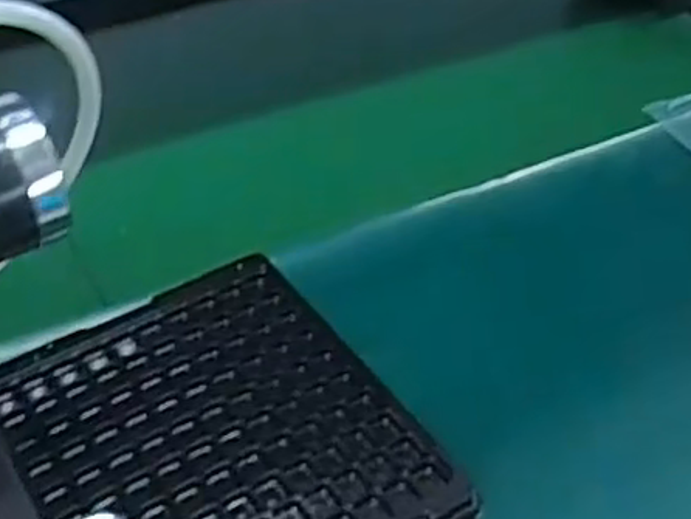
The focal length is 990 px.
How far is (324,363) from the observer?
458 millimetres

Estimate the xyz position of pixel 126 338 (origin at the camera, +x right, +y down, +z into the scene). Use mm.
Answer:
(-102, 37, 455)

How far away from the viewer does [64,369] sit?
43.8 cm

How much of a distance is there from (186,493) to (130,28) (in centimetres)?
47.1

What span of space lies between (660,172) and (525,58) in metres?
0.198

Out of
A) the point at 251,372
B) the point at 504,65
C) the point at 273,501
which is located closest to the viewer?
the point at 273,501

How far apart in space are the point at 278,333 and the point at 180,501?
0.097 m

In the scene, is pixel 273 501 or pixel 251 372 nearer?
pixel 273 501

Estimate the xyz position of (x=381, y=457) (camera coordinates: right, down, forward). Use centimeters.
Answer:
(1.4, 8.1, 42.8)

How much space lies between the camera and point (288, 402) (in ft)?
1.443

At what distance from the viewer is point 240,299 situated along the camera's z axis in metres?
0.479

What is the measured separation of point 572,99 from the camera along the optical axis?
762 millimetres

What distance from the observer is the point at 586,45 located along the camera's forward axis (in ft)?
2.653

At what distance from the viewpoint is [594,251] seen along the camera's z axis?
612 mm

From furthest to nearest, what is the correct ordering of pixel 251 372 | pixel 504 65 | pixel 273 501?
pixel 504 65 → pixel 251 372 → pixel 273 501

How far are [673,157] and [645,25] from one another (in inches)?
7.67

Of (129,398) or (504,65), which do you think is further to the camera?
(504,65)

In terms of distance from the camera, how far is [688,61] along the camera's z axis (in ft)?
2.534

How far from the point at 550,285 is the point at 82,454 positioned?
0.302m

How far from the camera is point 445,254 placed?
0.600 metres

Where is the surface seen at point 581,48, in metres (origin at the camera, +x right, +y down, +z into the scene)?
(0.186, -0.169, 0.806)

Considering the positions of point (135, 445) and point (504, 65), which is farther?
point (504, 65)

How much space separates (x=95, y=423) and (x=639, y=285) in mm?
332
